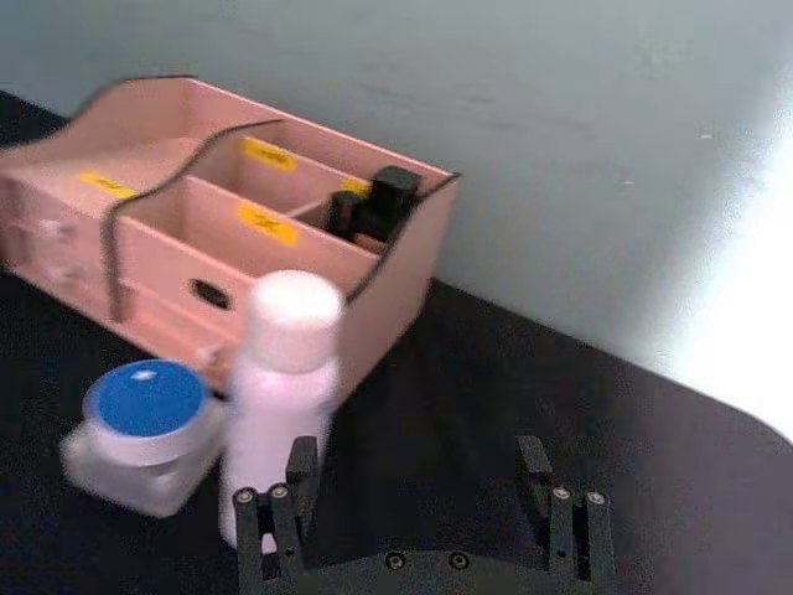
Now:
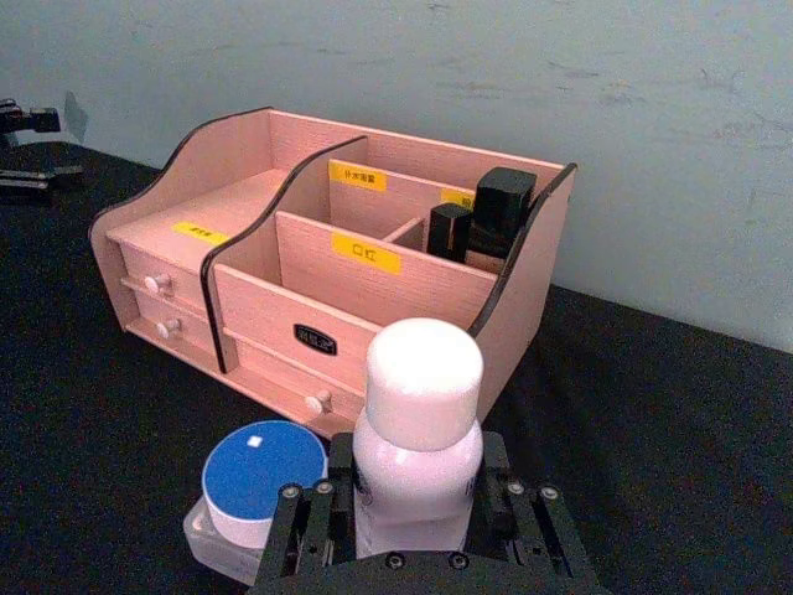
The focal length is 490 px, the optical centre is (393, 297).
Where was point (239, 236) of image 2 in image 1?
[147, 193]
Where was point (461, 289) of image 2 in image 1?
[348, 264]
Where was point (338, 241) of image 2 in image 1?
[243, 209]
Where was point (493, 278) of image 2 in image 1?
[376, 258]
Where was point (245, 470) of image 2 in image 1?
[132, 398]
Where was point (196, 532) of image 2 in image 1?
[73, 452]
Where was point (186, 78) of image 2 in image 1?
[103, 29]
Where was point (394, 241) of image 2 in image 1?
[296, 216]
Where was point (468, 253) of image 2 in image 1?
[358, 235]
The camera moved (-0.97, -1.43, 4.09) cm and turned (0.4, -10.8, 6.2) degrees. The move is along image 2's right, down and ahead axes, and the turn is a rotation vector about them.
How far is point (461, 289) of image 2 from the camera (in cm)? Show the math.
Same point in image 1: (348, 264)
Lens distortion: small
Without the rotation = (348, 264) rotated by (-0.4, 10.8, -6.2) degrees = (437, 267)
Parallax in x = 437 - 461 = -24 px
Pixels from centre = 437 - 393 = 44 px
Depth = (focal length · move right - pixels from centre · move ahead) / parallax = (490 · (-0.97) - 44 · 4.09) / (-24) = (-475.3 - 179.96) / (-24) = -655.26 / (-24) = 27.3 cm
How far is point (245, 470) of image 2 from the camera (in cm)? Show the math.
Same point in image 1: (132, 398)
Lens distortion: small
Without the rotation = (132, 398) rotated by (-0.4, 10.8, -6.2) degrees = (252, 415)
Parallax in y = 415 - 470 = -55 px
Pixels from centre = 415 - 297 = 118 px
Depth = (focal length · move down - pixels from centre · move ahead) / parallax = (490 · (-1.43) - 118 · 4.09) / (-55) = (-700.7 - 482.62) / (-55) = -1183.32 / (-55) = 21.5 cm
